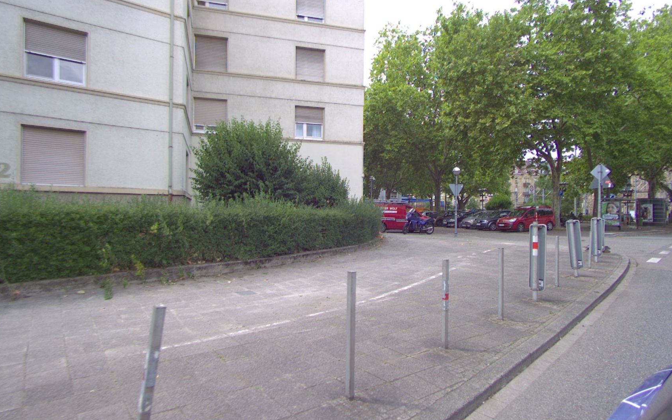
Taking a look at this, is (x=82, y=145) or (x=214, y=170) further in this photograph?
(x=82, y=145)

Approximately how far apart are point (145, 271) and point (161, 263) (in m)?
0.45

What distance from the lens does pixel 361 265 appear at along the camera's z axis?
30.2ft

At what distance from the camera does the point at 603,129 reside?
25.9 meters

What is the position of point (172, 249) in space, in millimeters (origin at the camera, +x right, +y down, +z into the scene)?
(-3036, 711, 7194)

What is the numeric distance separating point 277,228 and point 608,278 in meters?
7.00

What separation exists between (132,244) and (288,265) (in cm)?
330

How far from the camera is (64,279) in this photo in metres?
5.85

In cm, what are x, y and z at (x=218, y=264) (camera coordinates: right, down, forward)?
(-237, 105, 785)

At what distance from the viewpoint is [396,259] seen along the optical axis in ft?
33.6

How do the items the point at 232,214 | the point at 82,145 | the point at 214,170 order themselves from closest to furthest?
the point at 232,214 → the point at 214,170 → the point at 82,145

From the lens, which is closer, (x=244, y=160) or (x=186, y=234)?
(x=186, y=234)

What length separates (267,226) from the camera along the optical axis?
892 cm

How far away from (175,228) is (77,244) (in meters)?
1.63

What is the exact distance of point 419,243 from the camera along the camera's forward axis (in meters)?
14.4

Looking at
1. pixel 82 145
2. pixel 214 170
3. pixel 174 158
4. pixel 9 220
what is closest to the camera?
pixel 9 220

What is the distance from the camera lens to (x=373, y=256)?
10464 mm

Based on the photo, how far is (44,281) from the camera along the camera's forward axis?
5646 millimetres

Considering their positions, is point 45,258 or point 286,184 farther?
point 286,184

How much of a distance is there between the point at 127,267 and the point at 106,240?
55cm

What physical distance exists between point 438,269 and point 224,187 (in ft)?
19.9

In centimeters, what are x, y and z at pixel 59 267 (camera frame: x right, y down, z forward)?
(-427, 85, 590)

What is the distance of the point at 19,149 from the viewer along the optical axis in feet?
36.0
